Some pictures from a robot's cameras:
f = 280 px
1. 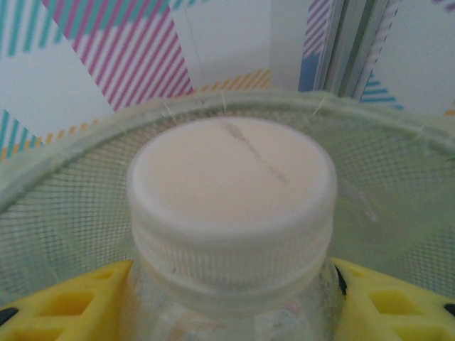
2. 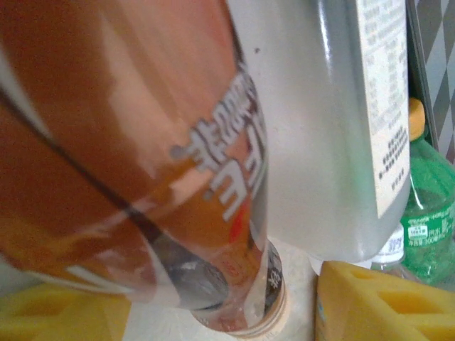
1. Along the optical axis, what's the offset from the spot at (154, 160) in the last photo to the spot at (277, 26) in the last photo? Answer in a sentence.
Along the optical axis, the spot at (277, 26) in the last photo lies beyond the spot at (154, 160) in the last photo by 3.6 cm.
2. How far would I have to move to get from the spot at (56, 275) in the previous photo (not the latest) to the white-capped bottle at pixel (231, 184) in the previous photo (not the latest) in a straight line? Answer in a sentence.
A string stretched from the spot at (56, 275) in the previous photo (not the latest) to the white-capped bottle at pixel (231, 184) in the previous photo (not the latest) would measure 13.2 cm.
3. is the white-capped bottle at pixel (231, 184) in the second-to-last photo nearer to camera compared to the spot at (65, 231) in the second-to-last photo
Yes.
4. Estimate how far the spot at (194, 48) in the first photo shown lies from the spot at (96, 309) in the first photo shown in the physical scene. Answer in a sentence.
The Euclidean distance from the spot at (96, 309) in the first photo shown to the spot at (194, 48) in the first photo shown measures 24.9 cm.
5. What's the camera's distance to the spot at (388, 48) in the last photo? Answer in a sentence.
In camera coordinates, the spot at (388, 48) in the last photo has a depth of 7.7 cm.
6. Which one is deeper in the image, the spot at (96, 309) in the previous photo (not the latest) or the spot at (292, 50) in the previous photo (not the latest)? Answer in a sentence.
Between the spot at (96, 309) in the previous photo (not the latest) and the spot at (292, 50) in the previous photo (not the latest), the one that lies farther from the camera is the spot at (292, 50) in the previous photo (not the latest).
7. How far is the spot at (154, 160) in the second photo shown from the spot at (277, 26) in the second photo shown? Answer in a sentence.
The actual distance between the spot at (154, 160) in the second photo shown and the spot at (277, 26) in the second photo shown is close to 5.4 cm.
